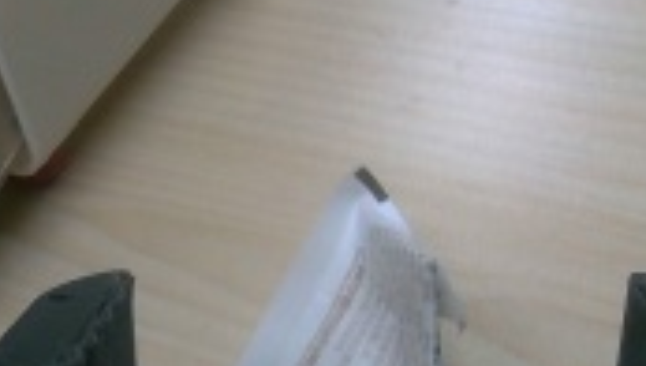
Measure the surface at (x=420, y=13) to the white sachet at (x=345, y=364), straight line. Roughly is fine. 133mm
What's the z-distance of the white sachet at (x=345, y=364) from the camera? Roughly is fine. 157mm
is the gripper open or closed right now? it's open
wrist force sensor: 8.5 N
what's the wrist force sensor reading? the wrist force sensor reads 8.5 N.
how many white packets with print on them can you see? there's just one white printed packet.
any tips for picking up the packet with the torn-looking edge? grip it gently around the middle so it doesn't tear further or spill anything inside.
